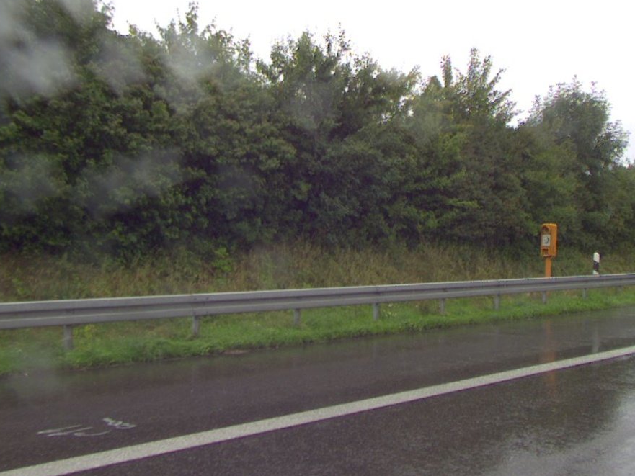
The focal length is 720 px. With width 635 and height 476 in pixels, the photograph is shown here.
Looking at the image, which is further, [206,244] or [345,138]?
[345,138]

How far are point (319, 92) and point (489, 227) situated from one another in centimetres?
756

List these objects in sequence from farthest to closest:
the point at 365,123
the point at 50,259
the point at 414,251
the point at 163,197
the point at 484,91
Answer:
1. the point at 484,91
2. the point at 414,251
3. the point at 365,123
4. the point at 163,197
5. the point at 50,259

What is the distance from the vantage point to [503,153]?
23333 mm

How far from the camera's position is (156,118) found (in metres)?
13.9

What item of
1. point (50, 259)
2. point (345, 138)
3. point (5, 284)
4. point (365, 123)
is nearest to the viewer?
point (5, 284)

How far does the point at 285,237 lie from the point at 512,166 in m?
9.55

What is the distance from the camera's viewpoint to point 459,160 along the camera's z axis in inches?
844

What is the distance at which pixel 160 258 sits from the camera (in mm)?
14711

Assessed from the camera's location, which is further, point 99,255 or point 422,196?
point 422,196

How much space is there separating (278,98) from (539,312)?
25.1 ft

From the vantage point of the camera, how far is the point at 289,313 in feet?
40.2

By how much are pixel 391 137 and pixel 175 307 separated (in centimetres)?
1001

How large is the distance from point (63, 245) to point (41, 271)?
2.96 ft

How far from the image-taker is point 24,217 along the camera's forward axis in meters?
13.3

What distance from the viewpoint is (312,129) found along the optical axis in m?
16.9

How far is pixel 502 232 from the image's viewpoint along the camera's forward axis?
23.4 meters

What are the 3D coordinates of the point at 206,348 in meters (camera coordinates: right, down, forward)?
(-1.55, 1.48, 9.89)

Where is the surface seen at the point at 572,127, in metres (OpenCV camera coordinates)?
(9.36, -3.92, 27.12)

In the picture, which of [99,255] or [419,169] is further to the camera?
[419,169]

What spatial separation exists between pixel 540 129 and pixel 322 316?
50.9 feet

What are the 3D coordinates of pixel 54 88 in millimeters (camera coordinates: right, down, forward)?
(-4703, -2573, 12505)

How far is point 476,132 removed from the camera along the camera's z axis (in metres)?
22.8
